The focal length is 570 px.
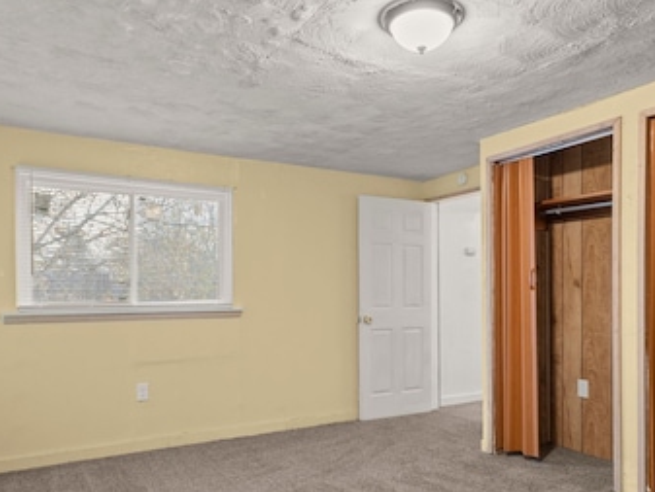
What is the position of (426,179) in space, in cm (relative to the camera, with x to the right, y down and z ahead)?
(101, -64, 578)

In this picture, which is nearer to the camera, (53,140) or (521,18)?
(521,18)

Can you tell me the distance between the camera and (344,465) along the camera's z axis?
3704 millimetres

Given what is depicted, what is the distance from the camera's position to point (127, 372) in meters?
4.17

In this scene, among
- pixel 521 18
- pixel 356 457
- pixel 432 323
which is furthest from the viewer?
pixel 432 323

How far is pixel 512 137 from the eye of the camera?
3.94m

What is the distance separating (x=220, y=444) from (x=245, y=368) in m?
0.65

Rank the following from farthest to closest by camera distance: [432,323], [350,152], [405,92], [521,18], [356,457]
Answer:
[432,323] > [350,152] > [356,457] > [405,92] > [521,18]

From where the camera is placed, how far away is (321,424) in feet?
16.1

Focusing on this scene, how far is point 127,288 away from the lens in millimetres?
4236

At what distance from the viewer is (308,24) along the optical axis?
8.14ft

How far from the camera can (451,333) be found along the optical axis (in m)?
6.06

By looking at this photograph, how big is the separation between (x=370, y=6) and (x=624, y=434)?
259 cm

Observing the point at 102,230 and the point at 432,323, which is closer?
the point at 102,230

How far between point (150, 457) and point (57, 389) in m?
0.80

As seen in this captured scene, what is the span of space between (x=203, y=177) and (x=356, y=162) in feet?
4.27

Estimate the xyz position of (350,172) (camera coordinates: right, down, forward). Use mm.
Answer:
(224, -662, 5338)

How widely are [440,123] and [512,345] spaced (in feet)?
5.34

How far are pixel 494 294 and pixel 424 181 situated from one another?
2.03 meters

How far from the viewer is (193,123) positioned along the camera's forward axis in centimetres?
386

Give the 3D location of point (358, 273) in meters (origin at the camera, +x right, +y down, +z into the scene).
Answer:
(0.29, 0.27, 5.23)

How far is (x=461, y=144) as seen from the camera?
4.40m

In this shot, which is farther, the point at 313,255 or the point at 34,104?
the point at 313,255
